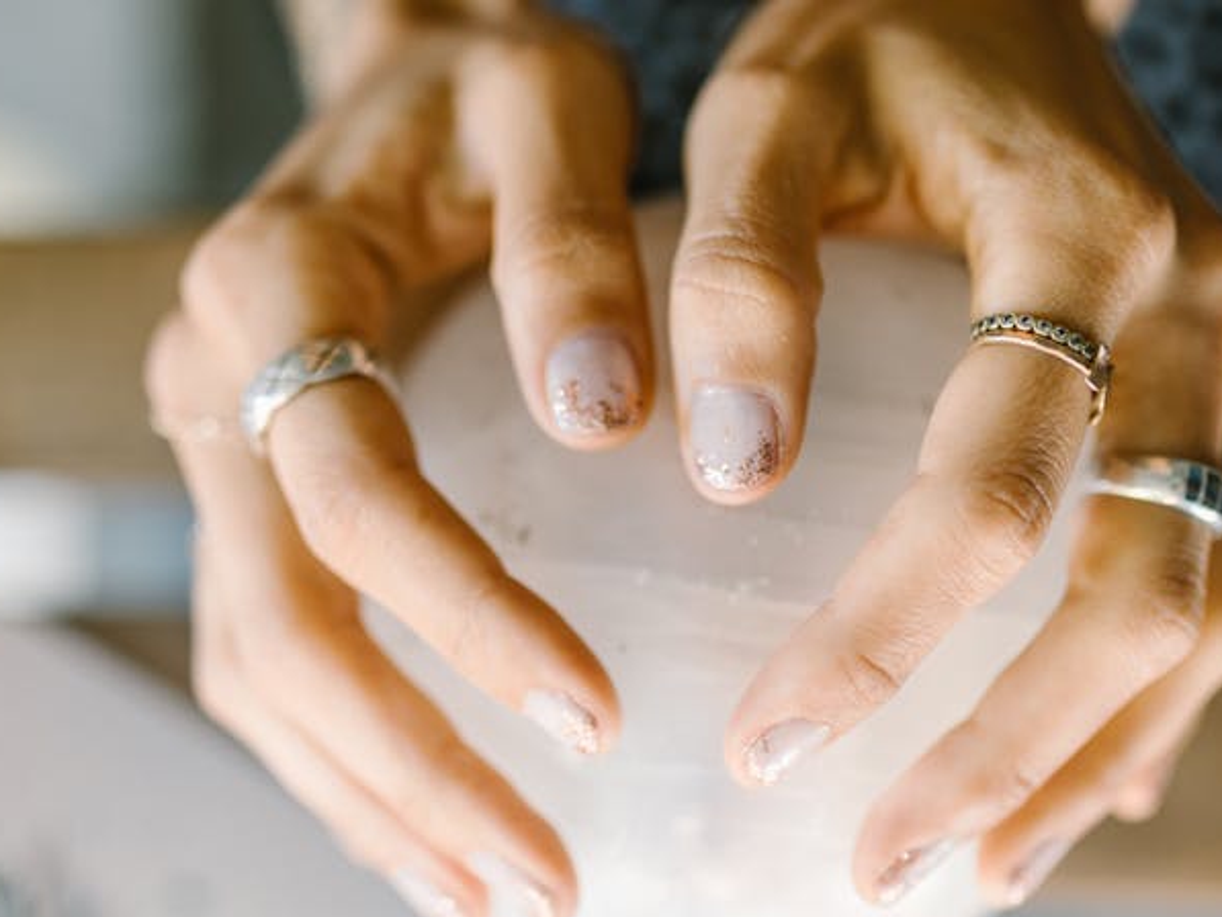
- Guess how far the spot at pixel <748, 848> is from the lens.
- 42.7 cm
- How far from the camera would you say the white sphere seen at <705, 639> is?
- 41.1 cm
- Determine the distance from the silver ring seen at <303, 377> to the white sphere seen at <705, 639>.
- 7.6 cm
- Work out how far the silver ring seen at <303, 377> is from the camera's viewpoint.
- 43.6 cm
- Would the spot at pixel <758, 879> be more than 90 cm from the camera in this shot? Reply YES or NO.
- NO
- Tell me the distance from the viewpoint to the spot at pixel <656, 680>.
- 41.5 cm
